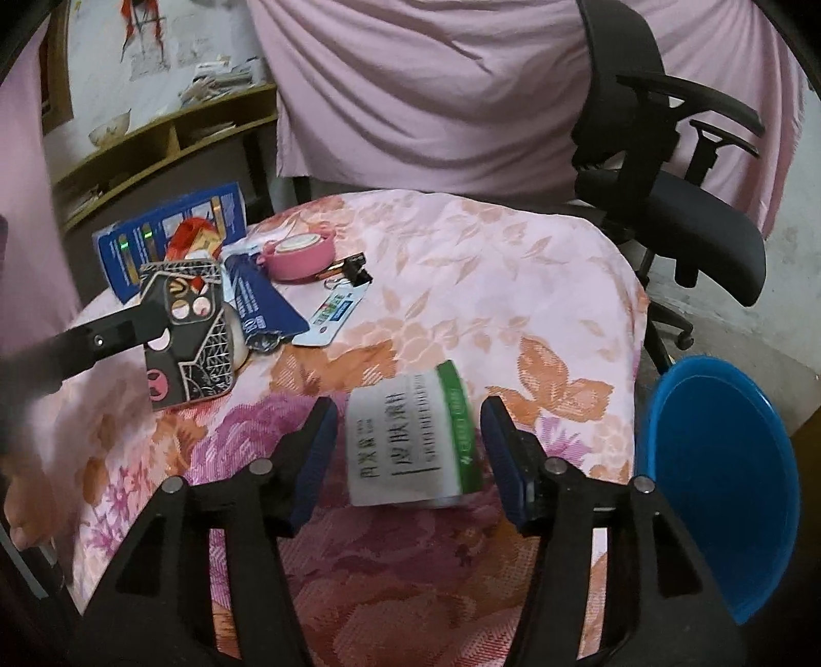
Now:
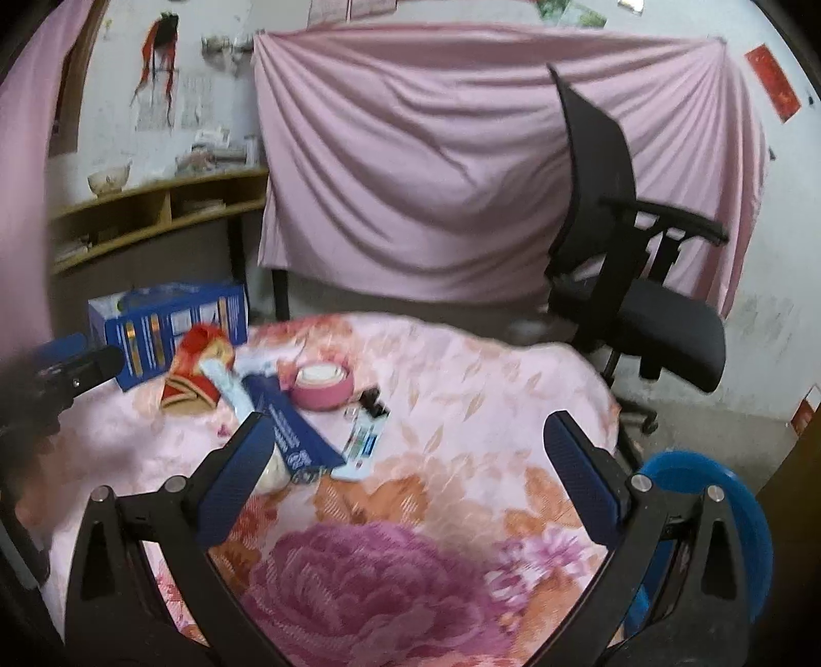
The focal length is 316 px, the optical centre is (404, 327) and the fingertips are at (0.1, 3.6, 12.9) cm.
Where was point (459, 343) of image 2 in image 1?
[456, 206]
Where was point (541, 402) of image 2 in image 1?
[547, 266]
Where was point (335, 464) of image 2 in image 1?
[298, 330]
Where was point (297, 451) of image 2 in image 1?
[253, 316]
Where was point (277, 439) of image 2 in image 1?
[238, 307]
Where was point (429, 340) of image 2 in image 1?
[423, 205]
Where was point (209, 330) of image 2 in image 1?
[195, 224]
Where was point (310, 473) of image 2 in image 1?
[268, 340]
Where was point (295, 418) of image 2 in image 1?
[266, 288]
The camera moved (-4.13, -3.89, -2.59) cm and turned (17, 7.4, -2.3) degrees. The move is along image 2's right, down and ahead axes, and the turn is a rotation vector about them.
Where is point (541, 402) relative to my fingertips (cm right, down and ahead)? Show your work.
Match in image 1: (547, 266)
Lens distortion: small
Corrected for the turn = (547, 266) rotated by (-17, -7.4, 2.3) degrees = (499, 366)
Disparity in x = 499 - 541 = -42 px
Pixels from centre = 499 - 404 = 95 px
Depth = (focal length · move right - pixels from centre · move ahead) / disparity = (316 · (-4.13) - 95 · (-2.59)) / (-42) = (-1305.08 - (-246.05)) / (-42) = -1059.03 / (-42) = 25.2 cm
Right of the camera ≈ 12.0 cm
Down from the camera ≈ 6.6 cm
Offset = (right, down, depth) - fingertips = (12.0, 6.6, 25.2) - (0.1, 3.6, 12.9) = (11.9, 3.0, 12.3) cm
Between the fingers? no
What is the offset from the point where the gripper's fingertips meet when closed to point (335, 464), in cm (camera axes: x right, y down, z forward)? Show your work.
Match in image 1: (298, 330)
Lens distortion: small
Corrected for the turn = (298, 330) rotated by (-17, -7.4, 2.3) degrees = (241, 424)
Disparity in x = 241 - 335 = -94 px
Pixels from centre = 241 - 404 = -163 px
Depth = (focal length · move right - pixels from centre · move ahead) / disparity = (316 · (-4.13) - (-163) · (-2.59)) / (-94) = (-1305.08 - 422.17) / (-94) = -1727.25 / (-94) = 18.4 cm
Right of the camera ≈ -4.4 cm
Down from the camera ≈ 8.7 cm
Offset = (right, down, depth) - fingertips = (-4.4, 8.7, 18.4) - (0.1, 3.6, 12.9) = (-4.5, 5.1, 5.5) cm
Between the fingers? no
